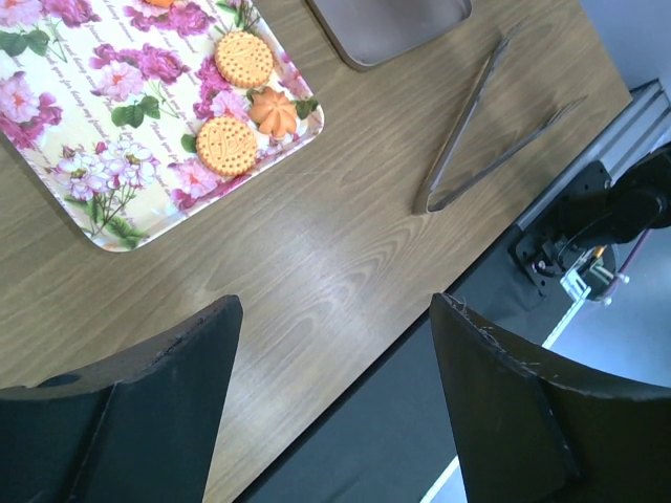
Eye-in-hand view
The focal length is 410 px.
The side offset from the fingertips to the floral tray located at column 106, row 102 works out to 171 mm left.
